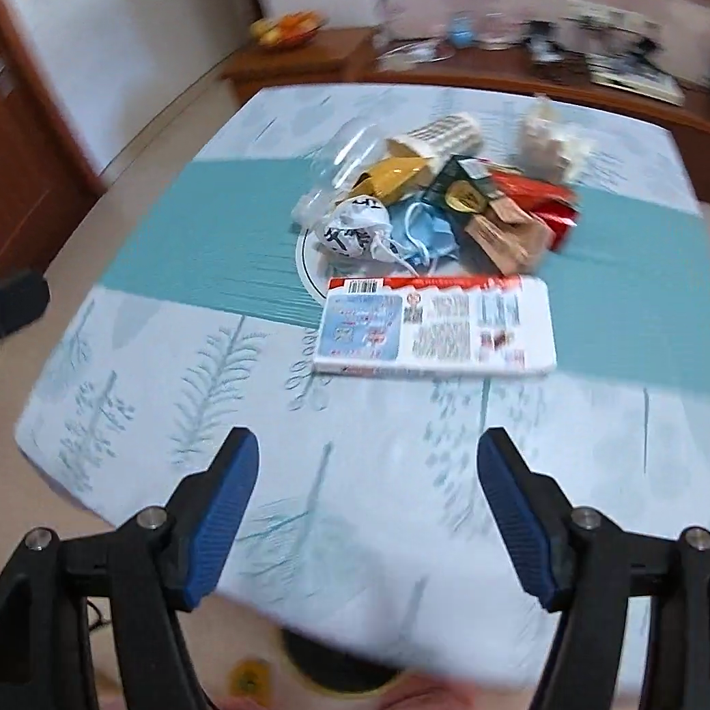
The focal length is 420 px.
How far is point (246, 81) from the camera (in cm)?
126.3
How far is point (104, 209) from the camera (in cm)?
177.0
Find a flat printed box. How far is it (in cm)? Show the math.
Location: (438, 326)
Opposite edges: (319, 328), (552, 326)
Size in the image = √((552 - 319)² + (328 - 326)²) = 233 px
Real size ≈ 18.0 cm
Distance from the camera = focal length × real size / size in the image = 420 × 18.0 / 233 = 32.4 cm
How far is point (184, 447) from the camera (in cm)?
29.4
